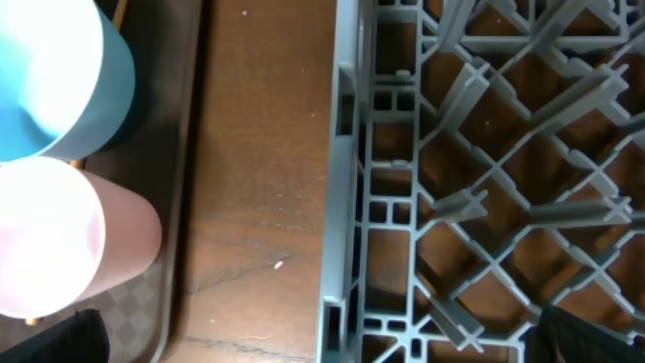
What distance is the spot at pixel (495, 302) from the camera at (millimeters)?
254 millimeters
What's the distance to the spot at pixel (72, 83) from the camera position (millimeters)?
296 millimeters
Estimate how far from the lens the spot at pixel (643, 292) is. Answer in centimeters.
24.5 centimeters
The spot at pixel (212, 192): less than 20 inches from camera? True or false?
true
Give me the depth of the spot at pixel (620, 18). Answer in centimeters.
25.0 centimeters
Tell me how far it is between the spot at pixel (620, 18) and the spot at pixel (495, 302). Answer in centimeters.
17.8 centimeters
